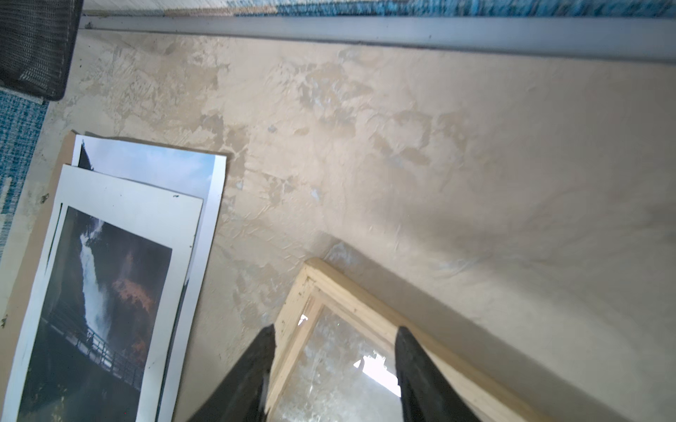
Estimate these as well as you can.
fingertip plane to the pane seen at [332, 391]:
2.7 centimeters.
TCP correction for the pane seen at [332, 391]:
0.0 centimeters to the right, 8.4 centimeters down.
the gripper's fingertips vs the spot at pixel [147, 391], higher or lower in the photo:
Higher.
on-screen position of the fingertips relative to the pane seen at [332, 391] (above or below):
Above.
